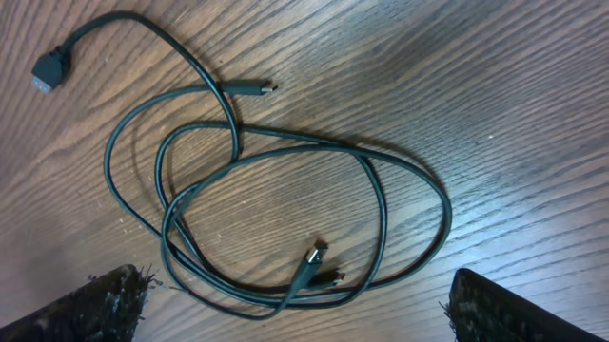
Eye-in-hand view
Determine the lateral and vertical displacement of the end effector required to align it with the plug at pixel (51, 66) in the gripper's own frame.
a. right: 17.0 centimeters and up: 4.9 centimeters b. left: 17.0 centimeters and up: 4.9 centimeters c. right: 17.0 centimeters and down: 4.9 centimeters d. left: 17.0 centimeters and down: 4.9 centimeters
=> b
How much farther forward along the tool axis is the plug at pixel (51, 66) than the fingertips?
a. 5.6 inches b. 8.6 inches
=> a
